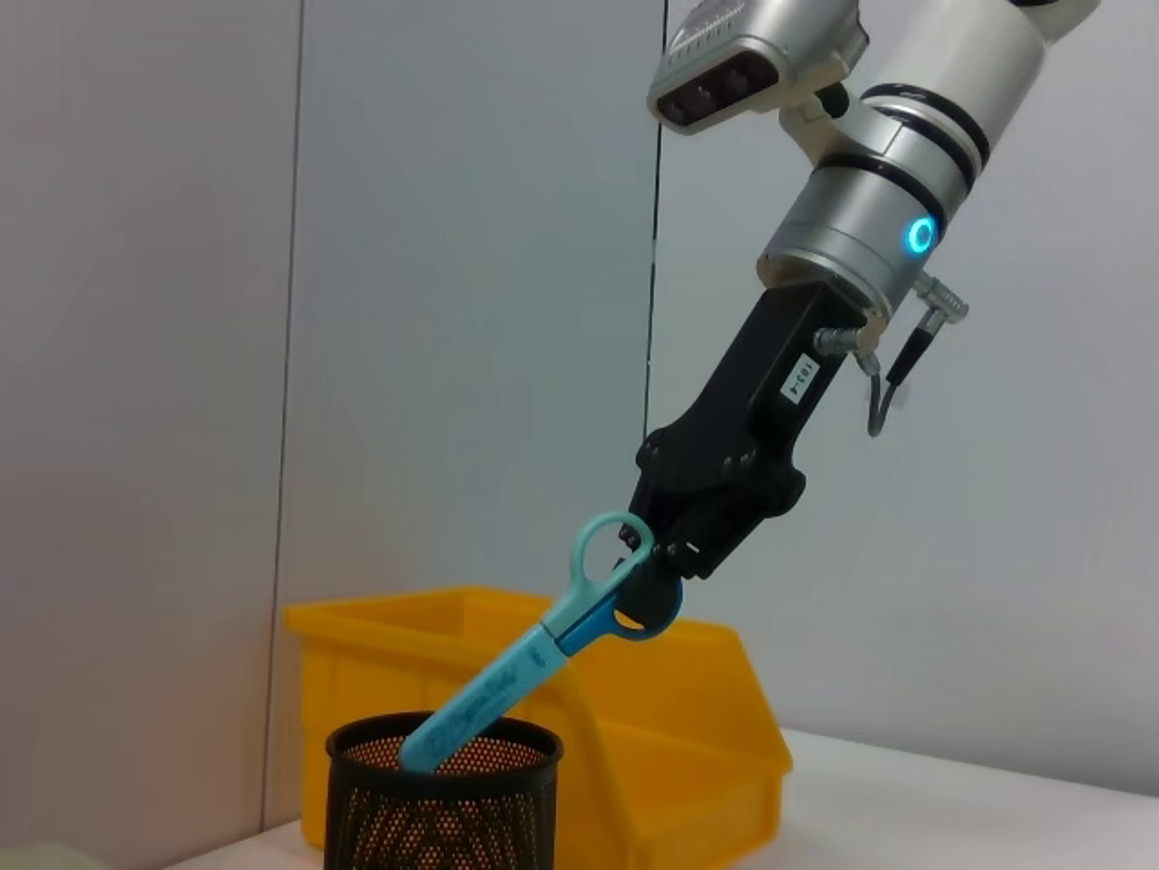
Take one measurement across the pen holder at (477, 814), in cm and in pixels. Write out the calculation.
True size ≈ 7.5 cm
Edges: (328, 791), (555, 791)
Size in pixels = 555 - 328 = 227 px
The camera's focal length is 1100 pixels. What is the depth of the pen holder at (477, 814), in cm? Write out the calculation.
Depth = focal length * true size / size in pixels = 1100 * 7.5 / 227 = 36.3 cm
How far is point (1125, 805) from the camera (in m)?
0.697
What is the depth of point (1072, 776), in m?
0.771
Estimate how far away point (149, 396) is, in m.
0.513
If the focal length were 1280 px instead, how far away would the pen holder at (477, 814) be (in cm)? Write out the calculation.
Depth = focal length * true size / size in pixels = 1280 * 7.5 / 227 = 42.3 cm
